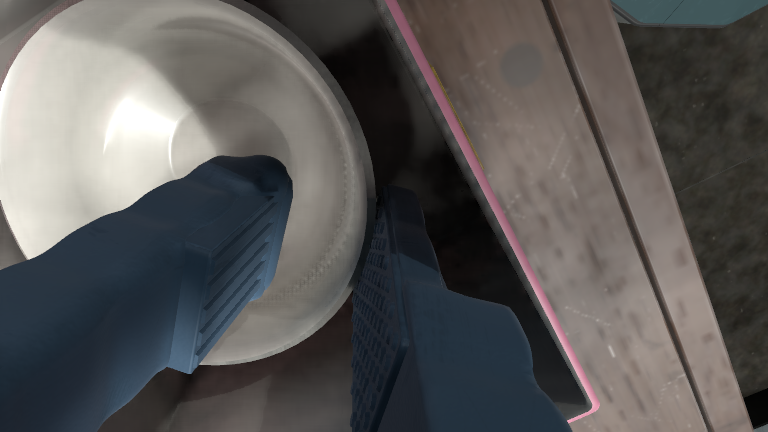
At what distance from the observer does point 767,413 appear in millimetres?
1271

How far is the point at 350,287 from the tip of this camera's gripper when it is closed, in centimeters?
1.8

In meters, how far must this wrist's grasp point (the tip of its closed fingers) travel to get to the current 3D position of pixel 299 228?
0.03

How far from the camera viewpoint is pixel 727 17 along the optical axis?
2.619 ft

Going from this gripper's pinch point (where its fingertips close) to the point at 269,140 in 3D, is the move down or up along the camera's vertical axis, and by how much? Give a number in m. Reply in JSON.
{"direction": "up", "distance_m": 0.028}

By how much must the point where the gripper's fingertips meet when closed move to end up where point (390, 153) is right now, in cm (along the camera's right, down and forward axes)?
(0.8, -2.6, 3.1)

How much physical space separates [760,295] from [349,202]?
139.3 centimetres

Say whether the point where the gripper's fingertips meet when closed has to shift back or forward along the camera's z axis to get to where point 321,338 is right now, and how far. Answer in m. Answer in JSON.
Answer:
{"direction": "forward", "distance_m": 0.029}

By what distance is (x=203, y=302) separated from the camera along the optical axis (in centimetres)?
9.2

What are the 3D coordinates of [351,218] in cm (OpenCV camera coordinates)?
(-0.9, 0.1, 14.1)

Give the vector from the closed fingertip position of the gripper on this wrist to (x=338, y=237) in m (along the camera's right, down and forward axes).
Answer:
(-0.008, 0.001, 0.007)

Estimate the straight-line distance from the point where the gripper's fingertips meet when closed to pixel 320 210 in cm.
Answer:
2.1

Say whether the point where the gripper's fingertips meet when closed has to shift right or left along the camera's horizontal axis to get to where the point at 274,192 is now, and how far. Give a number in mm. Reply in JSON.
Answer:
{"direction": "left", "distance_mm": 19}

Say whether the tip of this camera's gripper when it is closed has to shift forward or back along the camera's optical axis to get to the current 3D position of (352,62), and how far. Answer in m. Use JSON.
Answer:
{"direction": "forward", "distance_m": 0.018}

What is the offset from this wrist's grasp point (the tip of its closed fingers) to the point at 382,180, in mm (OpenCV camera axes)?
(5, -17, 35)

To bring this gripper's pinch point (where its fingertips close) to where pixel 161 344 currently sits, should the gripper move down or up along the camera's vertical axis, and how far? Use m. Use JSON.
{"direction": "down", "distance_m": 0.018}

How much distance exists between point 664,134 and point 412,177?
1.03 m

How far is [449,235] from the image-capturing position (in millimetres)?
188

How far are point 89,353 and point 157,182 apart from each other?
106 millimetres

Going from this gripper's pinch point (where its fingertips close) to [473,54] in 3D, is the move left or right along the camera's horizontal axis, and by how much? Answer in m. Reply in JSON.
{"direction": "right", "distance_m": 0.034}
